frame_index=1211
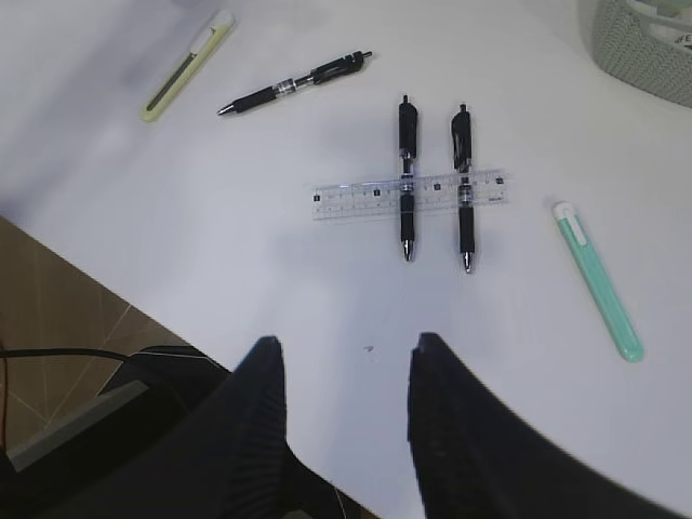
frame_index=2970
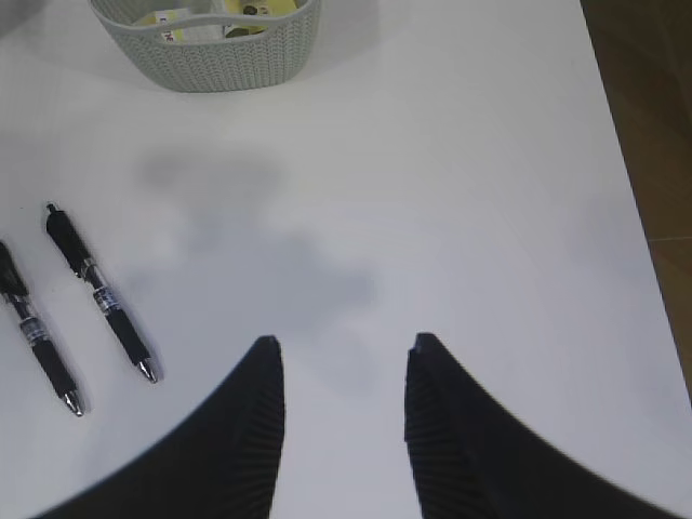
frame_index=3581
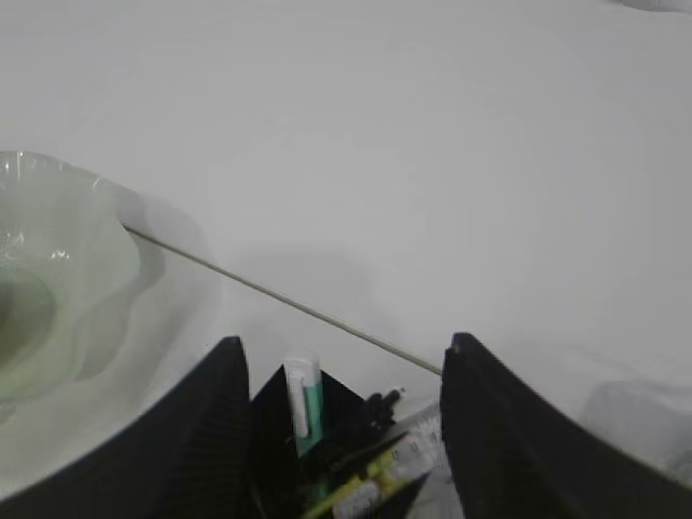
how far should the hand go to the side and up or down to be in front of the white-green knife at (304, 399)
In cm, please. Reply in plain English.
Slide 1.5 centimeters left and 8.1 centimeters down.

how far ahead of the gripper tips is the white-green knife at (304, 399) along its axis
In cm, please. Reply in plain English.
That'd be 7.7 centimeters.

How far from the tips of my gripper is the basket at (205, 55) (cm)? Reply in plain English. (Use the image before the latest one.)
Close to 28.8 centimeters.

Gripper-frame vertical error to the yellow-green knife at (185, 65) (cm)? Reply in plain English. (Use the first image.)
It's 1.5 centimeters up.

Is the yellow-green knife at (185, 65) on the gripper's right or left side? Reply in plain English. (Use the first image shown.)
Looks like left.

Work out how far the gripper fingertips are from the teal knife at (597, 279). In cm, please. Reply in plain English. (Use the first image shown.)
Close to 34.2 centimeters.

